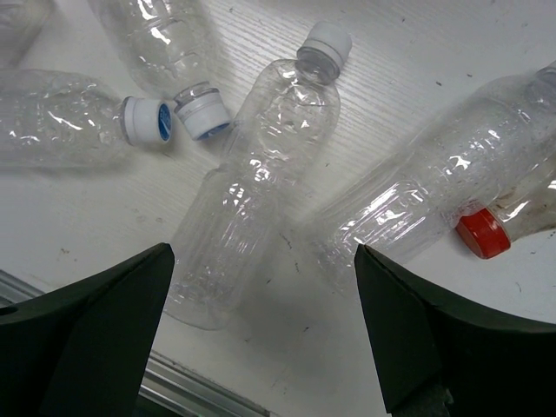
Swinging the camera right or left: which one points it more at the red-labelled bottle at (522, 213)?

Right

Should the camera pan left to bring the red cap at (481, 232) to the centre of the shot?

No

